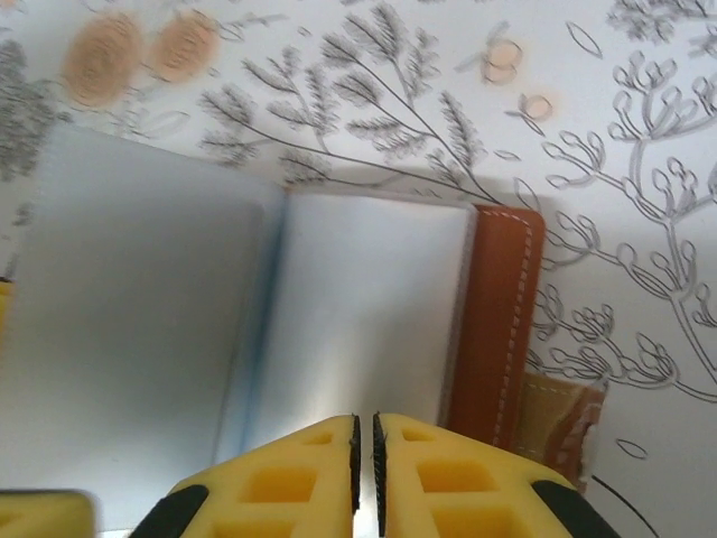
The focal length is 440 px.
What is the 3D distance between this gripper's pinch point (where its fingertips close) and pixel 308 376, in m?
0.03

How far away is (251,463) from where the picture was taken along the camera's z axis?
0.07 m

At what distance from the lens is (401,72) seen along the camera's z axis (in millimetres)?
138

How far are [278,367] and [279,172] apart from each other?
65mm

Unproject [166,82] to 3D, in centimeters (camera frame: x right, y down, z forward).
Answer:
(-7.6, -7.2, 16.8)

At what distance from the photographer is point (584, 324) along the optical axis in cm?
11.3

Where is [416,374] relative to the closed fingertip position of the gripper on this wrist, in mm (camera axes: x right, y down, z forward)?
(12, -10, 14)

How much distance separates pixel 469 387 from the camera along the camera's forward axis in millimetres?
110

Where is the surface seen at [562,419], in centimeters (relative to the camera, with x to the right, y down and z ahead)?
(5.1, 3.9, 11.1)

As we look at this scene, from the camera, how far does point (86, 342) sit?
9.6 centimetres

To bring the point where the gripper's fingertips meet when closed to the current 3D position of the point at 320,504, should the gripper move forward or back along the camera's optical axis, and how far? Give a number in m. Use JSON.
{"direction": "back", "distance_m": 0.034}

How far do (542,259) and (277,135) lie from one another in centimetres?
9.4

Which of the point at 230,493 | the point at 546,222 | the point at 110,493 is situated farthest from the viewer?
the point at 546,222

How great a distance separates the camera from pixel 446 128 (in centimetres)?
13.1

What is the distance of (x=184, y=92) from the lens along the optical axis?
0.539ft

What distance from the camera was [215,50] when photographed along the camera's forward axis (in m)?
0.16

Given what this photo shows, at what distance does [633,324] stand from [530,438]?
39 mm

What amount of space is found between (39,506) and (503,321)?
9.7 centimetres

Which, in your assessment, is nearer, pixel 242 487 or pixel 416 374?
pixel 242 487

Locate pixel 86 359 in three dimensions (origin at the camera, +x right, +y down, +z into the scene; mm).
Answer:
(-60, 20, 95)

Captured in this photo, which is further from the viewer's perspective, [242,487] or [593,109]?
[593,109]

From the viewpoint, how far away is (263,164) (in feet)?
0.49

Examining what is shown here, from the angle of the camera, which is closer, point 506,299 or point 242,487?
point 242,487

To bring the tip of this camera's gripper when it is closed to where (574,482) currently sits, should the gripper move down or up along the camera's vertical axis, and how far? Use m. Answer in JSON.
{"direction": "down", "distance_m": 0.018}

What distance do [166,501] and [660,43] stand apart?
15.3 centimetres

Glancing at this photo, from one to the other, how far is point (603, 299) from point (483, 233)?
35mm

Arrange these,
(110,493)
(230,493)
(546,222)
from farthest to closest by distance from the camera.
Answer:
1. (546,222)
2. (110,493)
3. (230,493)
